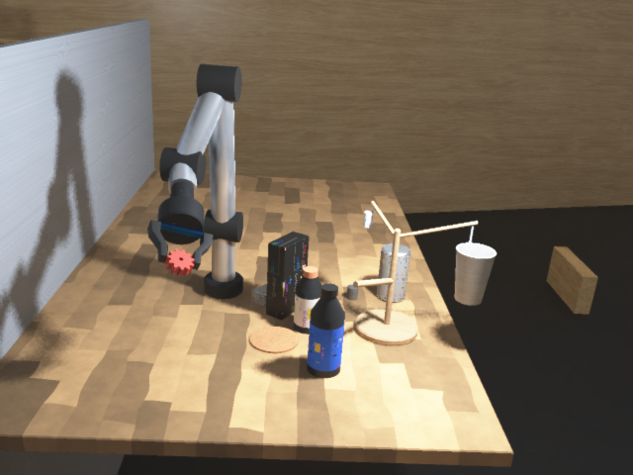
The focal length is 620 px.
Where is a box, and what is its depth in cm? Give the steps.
Location: (285, 272)
Opposite edges: (283, 318), (289, 233)
Size in pixels = sqrt((289 - 283)**2 + (318 - 233)**2) = 85 px
Physical size ~ 18.0 cm
Distance = focal length * physical size / size in pixels = 620 * 18.0 / 85 = 131.3 cm
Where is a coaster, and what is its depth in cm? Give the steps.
Location: (274, 339)
Opposite edges: (250, 339), (298, 339)
Size in pixels = 298 - 250 = 48 px
Physical size ~ 9.4 cm
Distance = focal length * physical size / size in pixels = 620 * 9.4 / 48 = 121.4 cm
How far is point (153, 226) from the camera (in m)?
1.061
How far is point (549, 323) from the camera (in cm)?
308.4
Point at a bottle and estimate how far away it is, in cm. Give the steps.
Location: (306, 299)
Opposite edges: (305, 334), (309, 266)
Size in pixels = sqrt((309 - 305)**2 + (334 - 266)**2) = 68 px
Physical size ~ 14.0 cm
Distance = focal length * physical size / size in pixels = 620 * 14.0 / 68 = 127.6 cm
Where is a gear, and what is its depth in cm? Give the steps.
Location: (179, 262)
Opposite edges: (167, 256), (191, 268)
Size in pixels = sqrt((191 - 167)**2 + (268 - 256)**2) = 27 px
Physical size ~ 4.4 cm
Distance = focal length * physical size / size in pixels = 620 * 4.4 / 27 = 101.0 cm
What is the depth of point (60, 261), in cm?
139.2
